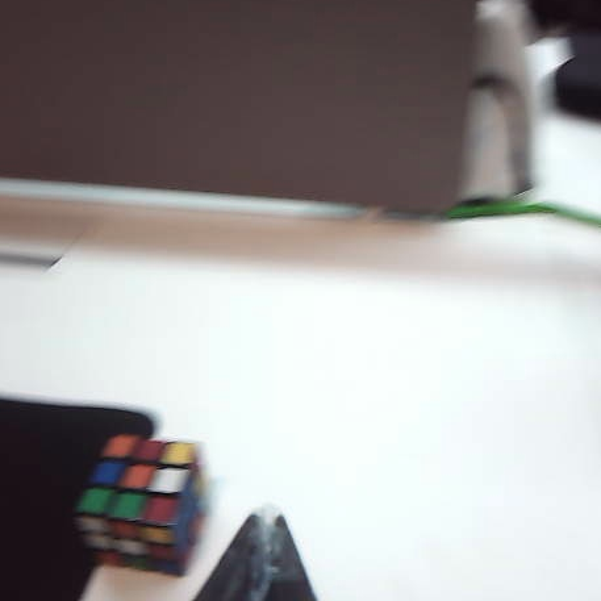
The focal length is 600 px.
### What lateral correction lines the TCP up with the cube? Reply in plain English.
9.8 cm to the left, roughly.

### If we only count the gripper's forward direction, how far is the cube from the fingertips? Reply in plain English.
16.2 cm.

